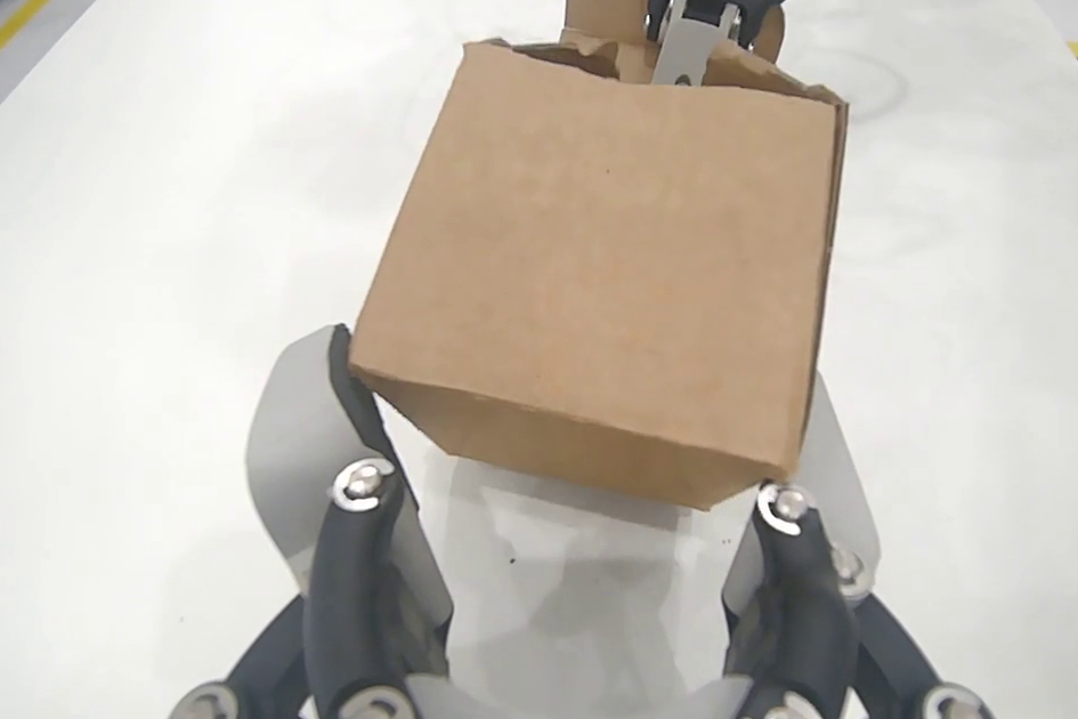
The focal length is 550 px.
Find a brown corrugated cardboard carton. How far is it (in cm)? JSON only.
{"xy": [600, 289], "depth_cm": 9.7}
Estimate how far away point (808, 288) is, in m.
0.096
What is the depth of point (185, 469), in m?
0.171
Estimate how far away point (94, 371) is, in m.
0.188
